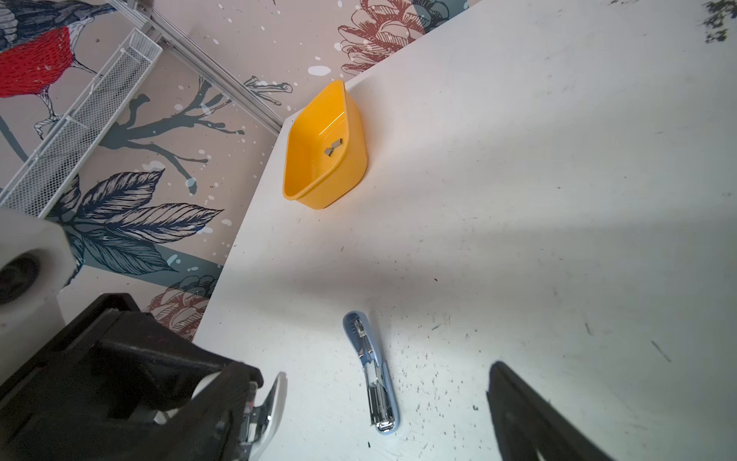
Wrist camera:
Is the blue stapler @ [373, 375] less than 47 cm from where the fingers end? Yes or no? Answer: Yes.
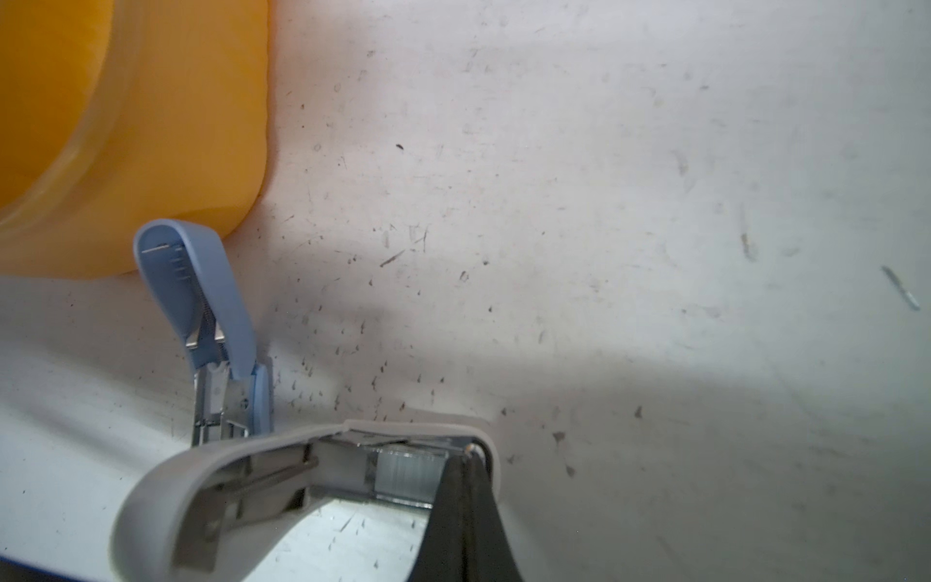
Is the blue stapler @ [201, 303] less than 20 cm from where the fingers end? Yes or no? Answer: Yes.
